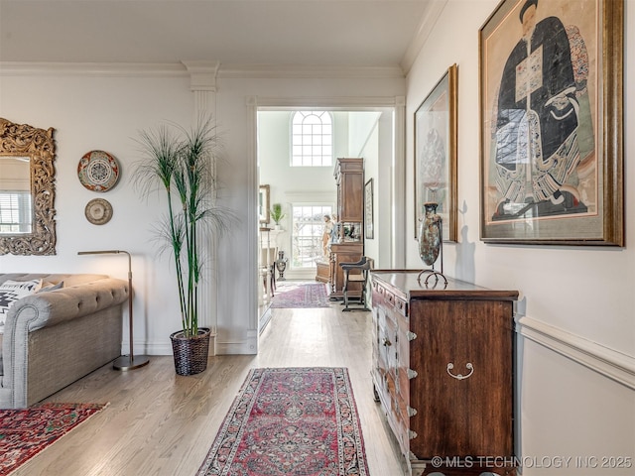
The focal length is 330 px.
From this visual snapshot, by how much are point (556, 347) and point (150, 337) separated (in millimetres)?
3392

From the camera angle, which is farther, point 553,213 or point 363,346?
point 363,346

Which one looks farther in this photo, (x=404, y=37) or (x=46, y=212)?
(x=46, y=212)

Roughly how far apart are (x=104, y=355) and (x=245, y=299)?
1.34m

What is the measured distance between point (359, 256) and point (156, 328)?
11.9 ft

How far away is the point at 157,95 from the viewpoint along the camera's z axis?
3.35m

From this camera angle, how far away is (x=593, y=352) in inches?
41.0

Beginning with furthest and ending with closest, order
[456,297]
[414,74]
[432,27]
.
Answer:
[414,74], [432,27], [456,297]

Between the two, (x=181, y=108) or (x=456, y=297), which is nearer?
(x=456, y=297)

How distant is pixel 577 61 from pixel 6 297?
3.97 m

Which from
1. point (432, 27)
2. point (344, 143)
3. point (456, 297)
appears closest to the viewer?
point (456, 297)

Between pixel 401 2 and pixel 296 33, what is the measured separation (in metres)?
0.85

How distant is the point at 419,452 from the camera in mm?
1450

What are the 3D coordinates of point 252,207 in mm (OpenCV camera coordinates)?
(-652, -304, 3344)

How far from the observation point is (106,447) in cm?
186

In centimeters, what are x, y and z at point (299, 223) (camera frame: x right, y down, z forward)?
(-50, -39, 902)

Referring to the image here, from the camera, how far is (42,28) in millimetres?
2688

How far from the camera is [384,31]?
2.72 meters

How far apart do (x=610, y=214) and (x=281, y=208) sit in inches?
323

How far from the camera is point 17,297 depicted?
2791 millimetres

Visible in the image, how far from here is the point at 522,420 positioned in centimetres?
143

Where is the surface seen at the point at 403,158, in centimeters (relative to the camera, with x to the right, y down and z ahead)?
(86, -80, 333)

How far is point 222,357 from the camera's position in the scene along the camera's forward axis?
3.26 m
